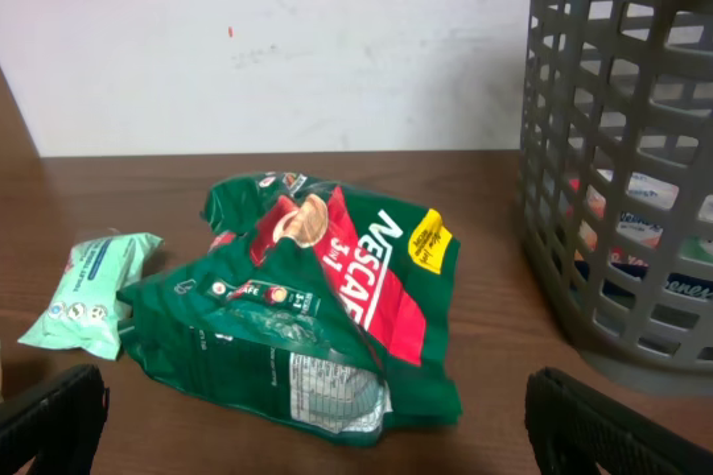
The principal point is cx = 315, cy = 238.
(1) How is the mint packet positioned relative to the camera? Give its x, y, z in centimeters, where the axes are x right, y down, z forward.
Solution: -17.9, 5.9, 32.6
